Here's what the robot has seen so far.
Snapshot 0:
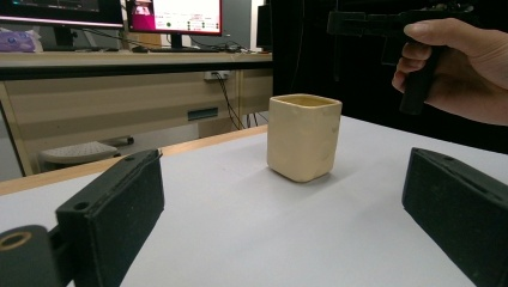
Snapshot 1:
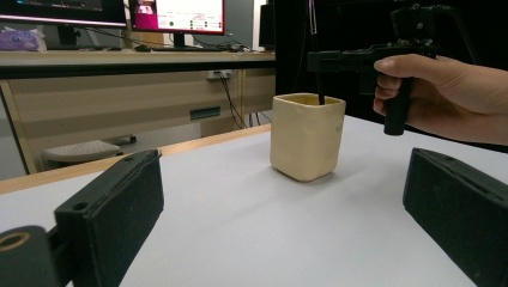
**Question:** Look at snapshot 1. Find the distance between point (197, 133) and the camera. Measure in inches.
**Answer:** 90.7

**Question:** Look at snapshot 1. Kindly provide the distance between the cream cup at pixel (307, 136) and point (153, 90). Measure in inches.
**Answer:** 49.5

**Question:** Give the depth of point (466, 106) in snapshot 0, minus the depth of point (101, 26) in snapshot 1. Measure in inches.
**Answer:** -47.6

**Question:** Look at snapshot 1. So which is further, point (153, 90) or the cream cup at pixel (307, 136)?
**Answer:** point (153, 90)

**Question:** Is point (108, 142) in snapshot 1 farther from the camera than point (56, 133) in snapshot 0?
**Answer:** Yes

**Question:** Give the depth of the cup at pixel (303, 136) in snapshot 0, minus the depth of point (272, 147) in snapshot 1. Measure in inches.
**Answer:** -2.0

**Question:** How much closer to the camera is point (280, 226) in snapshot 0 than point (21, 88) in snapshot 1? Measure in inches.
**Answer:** 30.8

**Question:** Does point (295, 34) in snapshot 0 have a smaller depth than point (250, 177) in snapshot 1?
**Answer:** No

